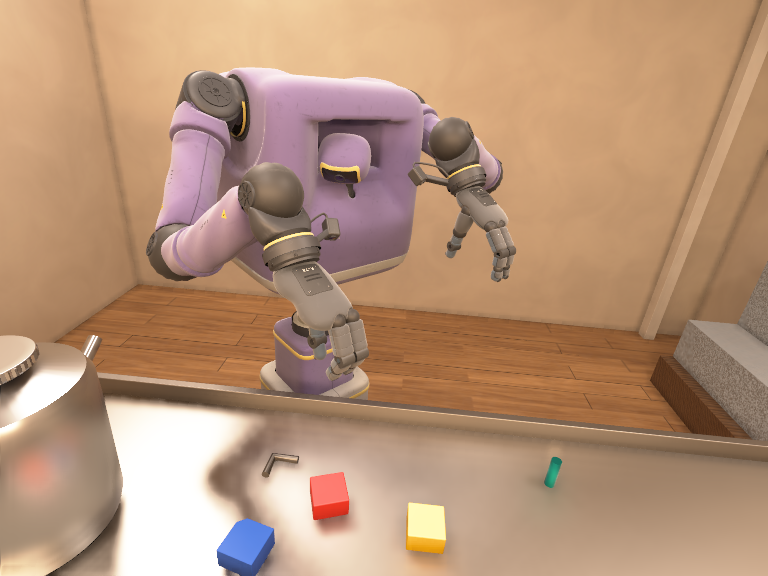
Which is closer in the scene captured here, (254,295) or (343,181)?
(343,181)

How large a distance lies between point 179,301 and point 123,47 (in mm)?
1584

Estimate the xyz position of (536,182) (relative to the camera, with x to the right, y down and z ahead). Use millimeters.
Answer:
(952, -659, 2672)

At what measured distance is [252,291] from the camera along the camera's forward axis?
3.140 metres

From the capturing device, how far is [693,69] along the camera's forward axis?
2360mm

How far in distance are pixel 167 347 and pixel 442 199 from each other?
6.206ft

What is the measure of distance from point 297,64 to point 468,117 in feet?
3.435

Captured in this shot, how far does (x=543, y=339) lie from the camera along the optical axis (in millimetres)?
2863

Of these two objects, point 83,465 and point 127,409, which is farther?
point 127,409

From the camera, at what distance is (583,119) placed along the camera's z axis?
250.4cm

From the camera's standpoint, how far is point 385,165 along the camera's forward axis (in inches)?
39.15

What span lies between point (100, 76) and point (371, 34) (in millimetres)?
1666

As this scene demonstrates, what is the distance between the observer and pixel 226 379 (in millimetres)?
2258

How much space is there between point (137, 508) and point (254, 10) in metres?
2.613

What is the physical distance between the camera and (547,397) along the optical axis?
230.8cm

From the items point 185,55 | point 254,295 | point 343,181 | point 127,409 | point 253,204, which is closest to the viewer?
point 253,204

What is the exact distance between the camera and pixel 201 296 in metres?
3.078

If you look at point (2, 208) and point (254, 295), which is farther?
point (254, 295)

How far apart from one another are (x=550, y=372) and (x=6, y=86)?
3161 mm

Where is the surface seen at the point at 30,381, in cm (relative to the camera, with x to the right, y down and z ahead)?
(-39.1, 10.3, 47.4)

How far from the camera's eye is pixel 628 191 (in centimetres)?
265.5

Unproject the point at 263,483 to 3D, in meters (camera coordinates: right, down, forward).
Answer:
(-0.181, 0.293, 0.642)

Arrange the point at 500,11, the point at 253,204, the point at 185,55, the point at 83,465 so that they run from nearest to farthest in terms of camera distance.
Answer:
the point at 253,204
the point at 83,465
the point at 500,11
the point at 185,55
